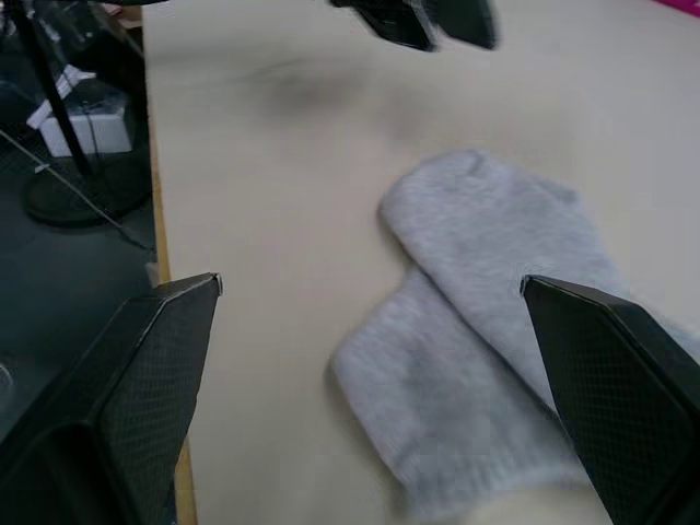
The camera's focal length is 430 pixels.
**Question:** Compute the depth of point (426, 295) in camera coordinates. In cm, please. Tell me briefly.
**Answer:** In camera coordinates, point (426, 295) has a depth of 18.7 cm.

**Question:** Compute the depth of point (175, 211) in camera coordinates. In cm, please. Tell me briefly.
**Answer:** In camera coordinates, point (175, 211) has a depth of 22.2 cm.

**Question:** Compute the depth of point (424, 492) in camera coordinates. In cm, please. Tell me briefly.
**Answer:** In camera coordinates, point (424, 492) has a depth of 13.0 cm.

**Question:** Compute the depth of point (512, 253) in camera coordinates. In cm, please. Tell me briefly.
**Answer:** In camera coordinates, point (512, 253) has a depth of 20.6 cm.

**Question:** Compute the depth of point (383, 102) in camera coordinates. In cm, please. Tell me briefly.
**Answer:** In camera coordinates, point (383, 102) has a depth of 31.7 cm.

